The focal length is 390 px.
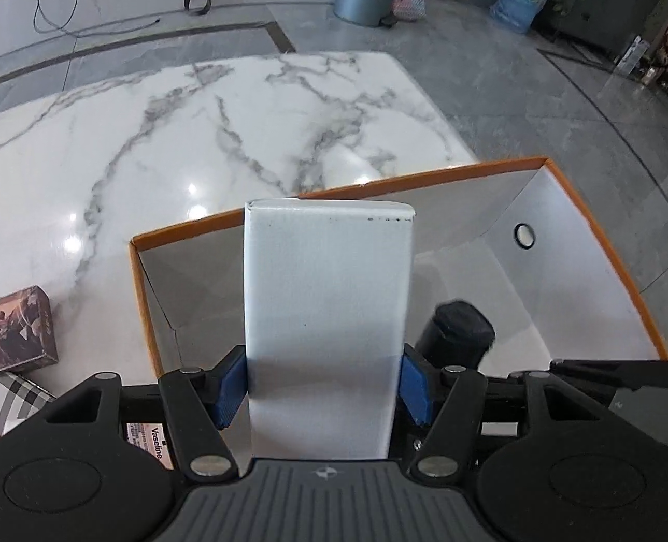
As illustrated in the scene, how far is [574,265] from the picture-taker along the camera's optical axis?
0.261 m

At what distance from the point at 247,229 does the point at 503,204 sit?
254 mm

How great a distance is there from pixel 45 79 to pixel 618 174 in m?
2.243

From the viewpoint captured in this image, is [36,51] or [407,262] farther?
[36,51]

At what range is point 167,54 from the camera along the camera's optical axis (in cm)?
105.4

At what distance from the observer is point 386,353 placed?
0.430ft

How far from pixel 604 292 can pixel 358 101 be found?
1.099ft

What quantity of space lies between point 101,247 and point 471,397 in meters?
0.293

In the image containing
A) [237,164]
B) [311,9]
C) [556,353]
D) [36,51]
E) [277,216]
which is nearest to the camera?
[277,216]

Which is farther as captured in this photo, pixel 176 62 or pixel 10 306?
pixel 176 62

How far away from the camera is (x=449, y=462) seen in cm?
6.2

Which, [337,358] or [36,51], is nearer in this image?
[337,358]

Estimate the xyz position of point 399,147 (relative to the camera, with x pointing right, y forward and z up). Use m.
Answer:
(0.071, 0.399, 0.133)

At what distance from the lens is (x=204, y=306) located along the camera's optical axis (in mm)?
233

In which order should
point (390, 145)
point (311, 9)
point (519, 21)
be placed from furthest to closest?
1. point (519, 21)
2. point (311, 9)
3. point (390, 145)

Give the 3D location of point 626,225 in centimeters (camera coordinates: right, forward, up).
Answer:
(109.3, 113.3, 16.2)

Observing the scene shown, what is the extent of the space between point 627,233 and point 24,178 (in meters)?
1.602

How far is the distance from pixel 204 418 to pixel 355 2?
166.1 cm

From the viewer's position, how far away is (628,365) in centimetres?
14.4

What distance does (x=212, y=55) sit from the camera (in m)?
1.089

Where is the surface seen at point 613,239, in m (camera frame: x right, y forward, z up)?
(0.952, 1.065, 0.099)

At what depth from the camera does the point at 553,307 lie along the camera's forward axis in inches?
11.41

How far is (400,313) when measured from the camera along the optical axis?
0.129 meters
